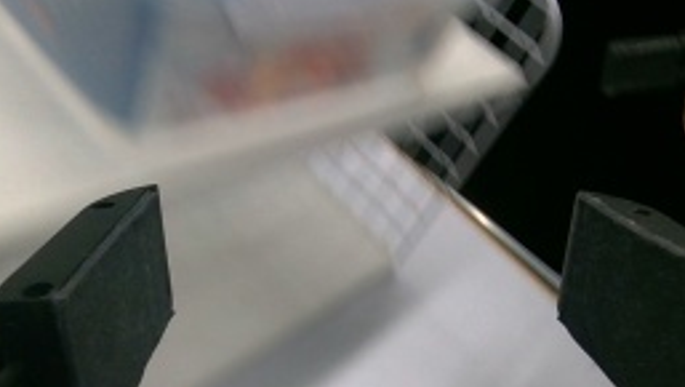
Depth estimate for the surface at (606,252), please. Roughly is fine. roughly 10 centimetres
What's the length of the vector from the surface at (401,302) to the surface at (217,286)? Roughly is fine. roughly 16 centimetres
What's the camera's distance to the surface at (217,286)? Roughly is fine. roughly 40 centimetres
distance camera the surface at (393,225)
Roughly is fine. roughly 55 centimetres
Which is closer to where the photo was taken from, the surface at (390,313) or the surface at (86,292)? the surface at (86,292)
Which has the larger distance to the camera, the surface at (659,332) or the surface at (401,302)? the surface at (401,302)
